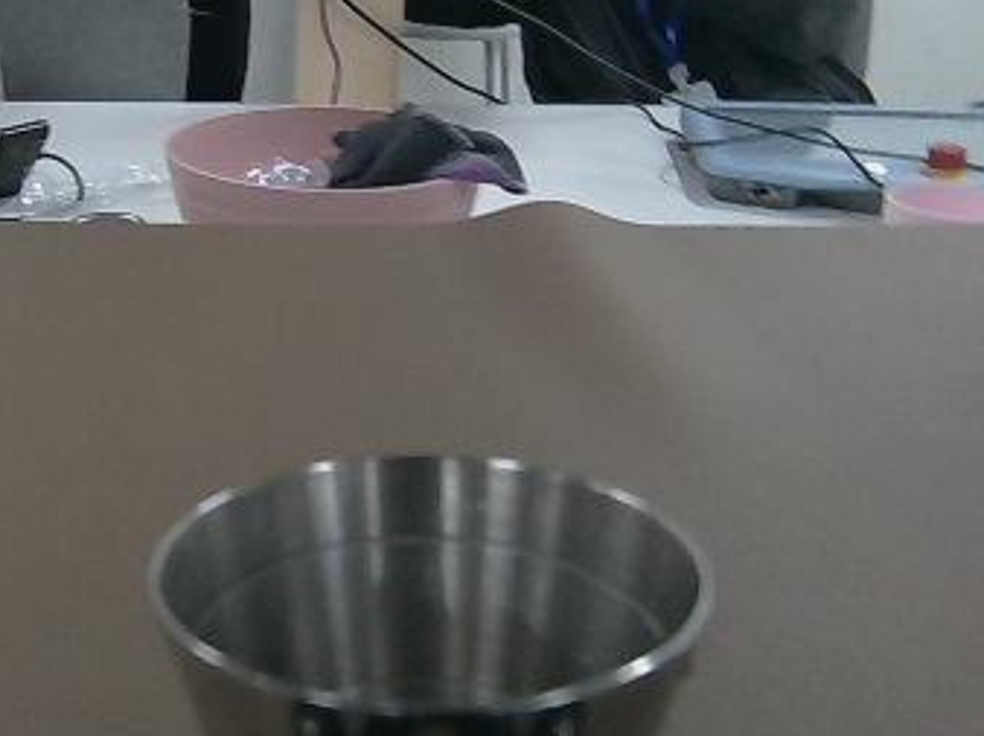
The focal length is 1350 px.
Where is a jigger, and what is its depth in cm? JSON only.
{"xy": [426, 647], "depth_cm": 13.9}
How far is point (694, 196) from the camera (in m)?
1.067
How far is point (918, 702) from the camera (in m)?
0.327
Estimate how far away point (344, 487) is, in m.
0.137
